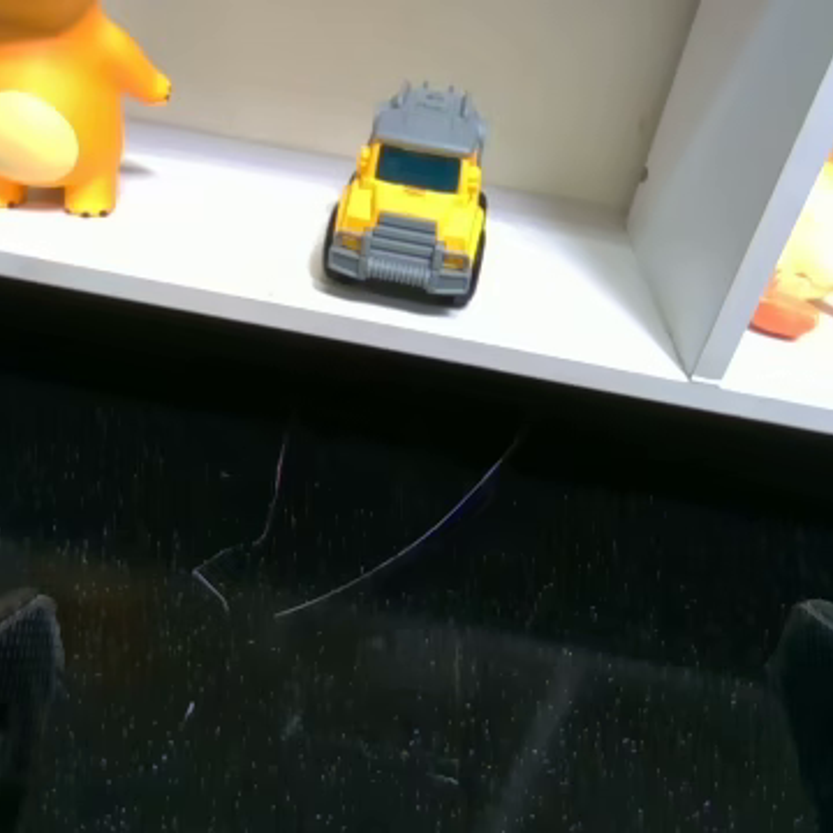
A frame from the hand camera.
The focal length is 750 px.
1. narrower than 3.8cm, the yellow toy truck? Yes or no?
no
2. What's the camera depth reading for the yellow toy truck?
roughly 28cm
